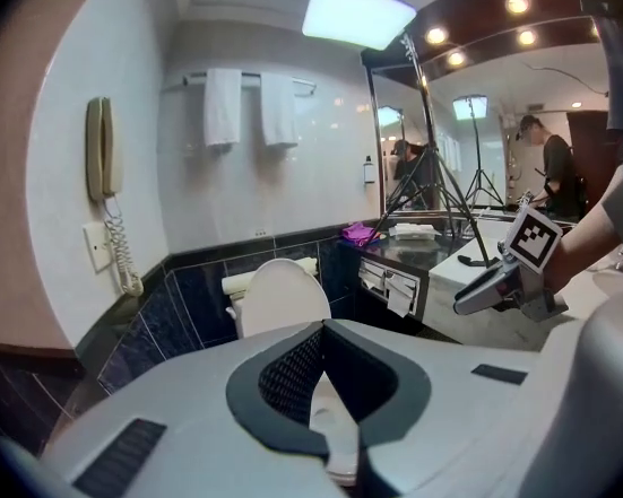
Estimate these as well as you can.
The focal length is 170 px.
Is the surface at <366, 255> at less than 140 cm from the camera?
Yes
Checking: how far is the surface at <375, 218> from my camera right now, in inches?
40.6
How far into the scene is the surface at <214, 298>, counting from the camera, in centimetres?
72.8
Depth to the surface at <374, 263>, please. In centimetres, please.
71.6
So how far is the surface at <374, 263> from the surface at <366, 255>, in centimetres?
5.6
